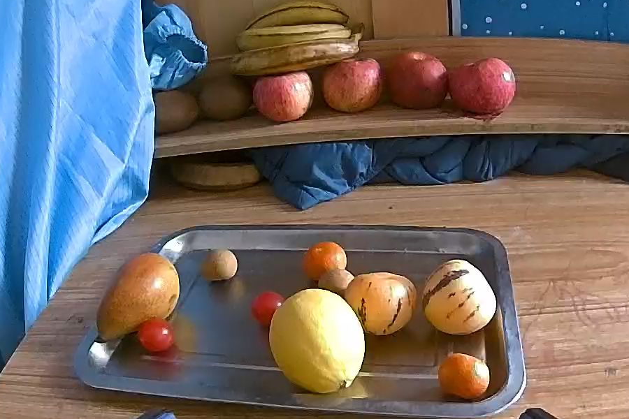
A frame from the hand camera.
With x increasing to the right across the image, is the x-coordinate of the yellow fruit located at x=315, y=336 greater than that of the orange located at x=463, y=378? no
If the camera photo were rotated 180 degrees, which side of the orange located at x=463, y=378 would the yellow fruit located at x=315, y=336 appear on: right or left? right
